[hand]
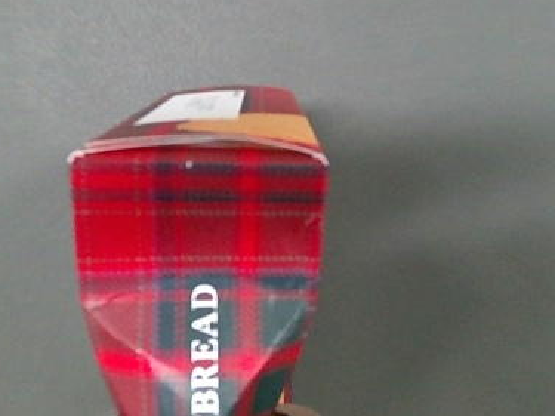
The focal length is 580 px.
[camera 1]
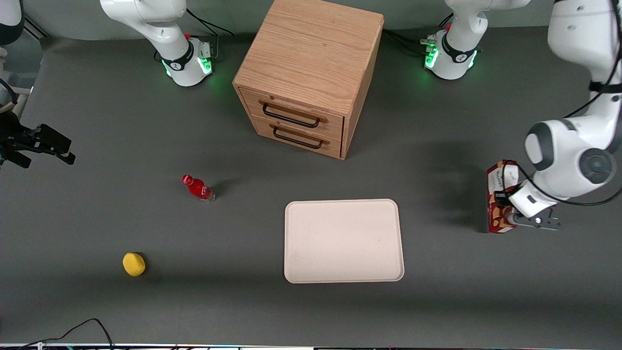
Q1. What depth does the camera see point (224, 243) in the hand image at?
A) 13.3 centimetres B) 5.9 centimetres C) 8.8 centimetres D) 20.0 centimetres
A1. C)

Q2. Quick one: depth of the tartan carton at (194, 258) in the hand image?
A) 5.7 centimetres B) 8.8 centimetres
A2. B)

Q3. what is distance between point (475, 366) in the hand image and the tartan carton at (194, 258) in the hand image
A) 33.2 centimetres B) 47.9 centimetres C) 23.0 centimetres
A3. C)

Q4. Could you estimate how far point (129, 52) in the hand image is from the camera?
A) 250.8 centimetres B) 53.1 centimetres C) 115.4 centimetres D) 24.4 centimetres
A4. D)

